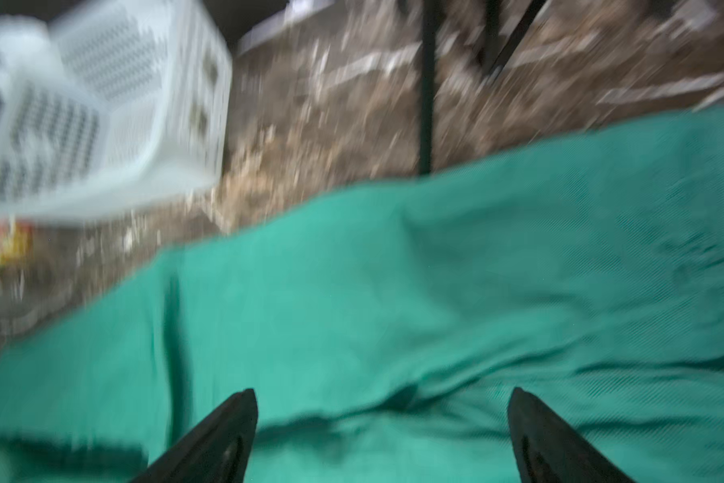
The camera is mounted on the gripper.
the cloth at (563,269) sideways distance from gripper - 0.140 m to the right
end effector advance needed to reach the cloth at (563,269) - 0.116 m
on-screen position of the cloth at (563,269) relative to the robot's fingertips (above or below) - above
